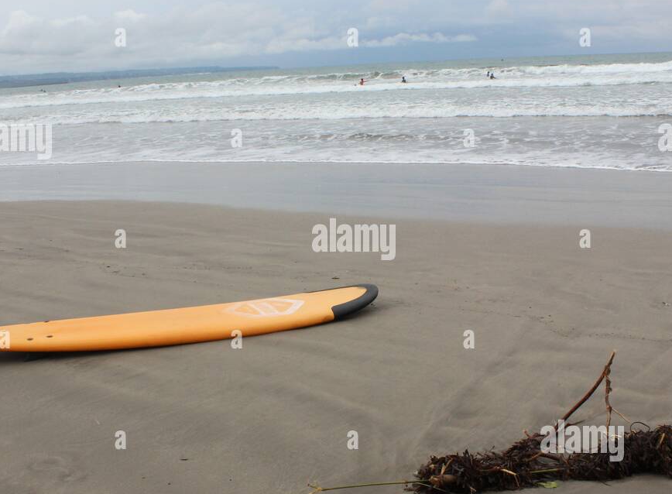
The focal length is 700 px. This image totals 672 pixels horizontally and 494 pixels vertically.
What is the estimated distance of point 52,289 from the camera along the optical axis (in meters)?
5.36

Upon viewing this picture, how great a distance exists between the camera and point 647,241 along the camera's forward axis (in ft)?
19.7

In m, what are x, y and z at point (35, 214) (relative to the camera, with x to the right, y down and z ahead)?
(-3.51, -0.38, 8.23)

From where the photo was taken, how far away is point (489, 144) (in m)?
12.5

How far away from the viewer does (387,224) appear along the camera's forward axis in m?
7.03

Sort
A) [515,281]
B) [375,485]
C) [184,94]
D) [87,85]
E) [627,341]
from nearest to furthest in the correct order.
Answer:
[375,485]
[627,341]
[515,281]
[184,94]
[87,85]

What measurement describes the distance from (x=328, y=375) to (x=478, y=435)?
0.98 m

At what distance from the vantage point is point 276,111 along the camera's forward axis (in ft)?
69.9

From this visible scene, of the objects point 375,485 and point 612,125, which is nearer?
point 375,485

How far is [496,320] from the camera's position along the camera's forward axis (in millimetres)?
4420

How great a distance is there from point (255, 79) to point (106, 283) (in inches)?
1592

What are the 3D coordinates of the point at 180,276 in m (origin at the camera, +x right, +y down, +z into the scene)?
(-1.26, 0.24, 5.68)

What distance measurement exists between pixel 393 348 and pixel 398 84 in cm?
2904

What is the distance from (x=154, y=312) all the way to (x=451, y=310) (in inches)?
77.0

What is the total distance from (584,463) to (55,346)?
2970 millimetres

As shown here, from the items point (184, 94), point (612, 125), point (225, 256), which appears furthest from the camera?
point (184, 94)

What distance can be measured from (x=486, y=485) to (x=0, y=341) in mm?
2923

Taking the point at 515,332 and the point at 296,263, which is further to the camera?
the point at 296,263

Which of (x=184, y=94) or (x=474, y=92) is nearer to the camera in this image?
(x=474, y=92)

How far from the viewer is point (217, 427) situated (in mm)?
3192

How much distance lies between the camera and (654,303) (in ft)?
15.1

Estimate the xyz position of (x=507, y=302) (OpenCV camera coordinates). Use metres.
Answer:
(1.18, 0.38, 4.76)

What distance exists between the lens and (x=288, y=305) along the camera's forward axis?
15.1 feet
